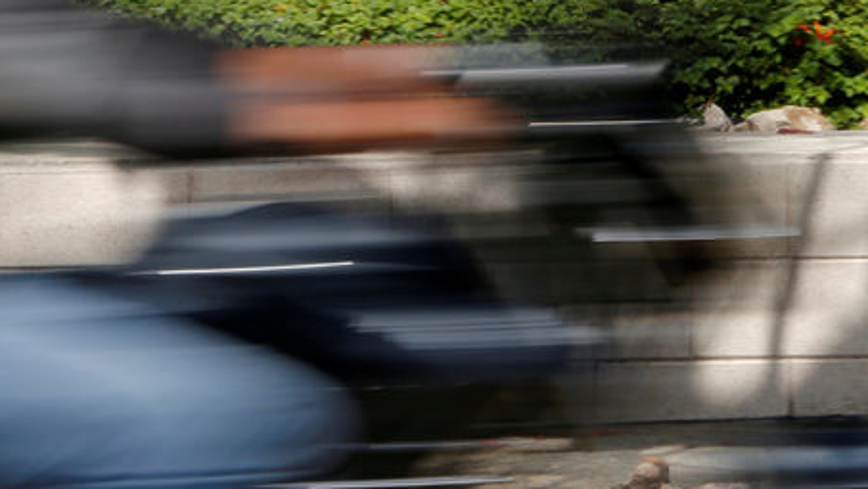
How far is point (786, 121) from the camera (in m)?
11.195
